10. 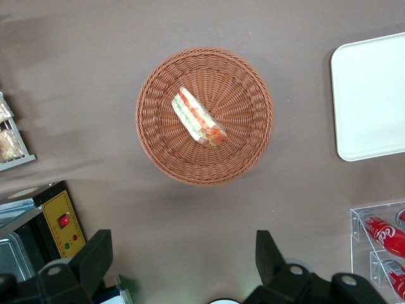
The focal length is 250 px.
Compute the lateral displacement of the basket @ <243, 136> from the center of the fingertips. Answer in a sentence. Seen from the wrist camera, the basket @ <243, 136> is offset from the fingertips by 0.107 meters right.
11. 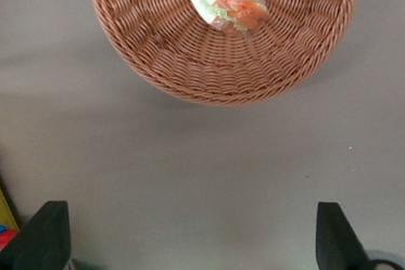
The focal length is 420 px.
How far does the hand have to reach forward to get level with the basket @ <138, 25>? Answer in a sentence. The approach-axis offset between the TCP and the basket @ <138, 25> is 0.360 meters.
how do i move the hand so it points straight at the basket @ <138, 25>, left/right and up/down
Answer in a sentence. To line the gripper up with the basket @ <138, 25>, it should move 0.094 meters left and 0.052 meters up.
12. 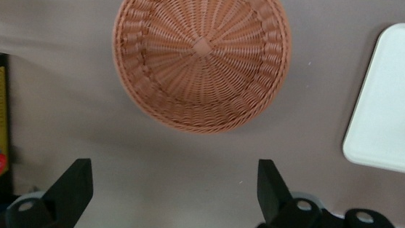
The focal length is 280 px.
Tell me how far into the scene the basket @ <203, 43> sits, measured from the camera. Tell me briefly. From the lens, the basket @ <203, 43> is about 0.506 meters away.
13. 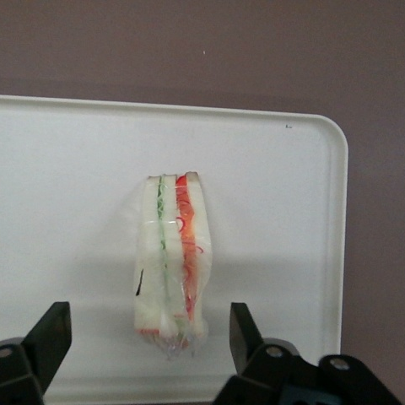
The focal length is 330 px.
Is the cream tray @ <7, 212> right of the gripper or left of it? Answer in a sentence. The lateral correction needed for the cream tray @ <7, 212> is to the left.
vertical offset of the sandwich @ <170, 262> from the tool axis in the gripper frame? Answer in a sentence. Measured in the wrist cam image, the sandwich @ <170, 262>'s vertical distance from the end effector's aim line is 0.003 meters up.
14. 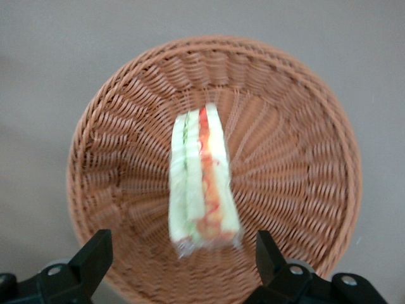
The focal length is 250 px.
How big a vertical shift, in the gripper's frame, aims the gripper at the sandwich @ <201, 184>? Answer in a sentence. For the arm to point straight at the sandwich @ <201, 184>, its up/down shift in the gripper's own frame is 0.026 meters up.
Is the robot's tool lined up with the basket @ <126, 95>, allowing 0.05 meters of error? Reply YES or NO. NO
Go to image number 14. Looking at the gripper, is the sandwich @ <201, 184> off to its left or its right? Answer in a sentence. Aligning the TCP with the sandwich @ <201, 184> requires a shift to the right.
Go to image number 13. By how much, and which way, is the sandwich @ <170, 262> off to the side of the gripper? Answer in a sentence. In the left-right direction, the sandwich @ <170, 262> is displaced from the claw by 0.008 meters right.
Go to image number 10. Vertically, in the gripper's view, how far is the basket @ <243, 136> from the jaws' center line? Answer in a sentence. According to the wrist camera, the basket @ <243, 136> sits relative to the claw's center line at 0.027 meters up.
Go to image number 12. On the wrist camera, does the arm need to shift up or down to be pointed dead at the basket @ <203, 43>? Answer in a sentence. In the camera picture, the jaws need to travel toward the basket @ <203, 43> by going up.
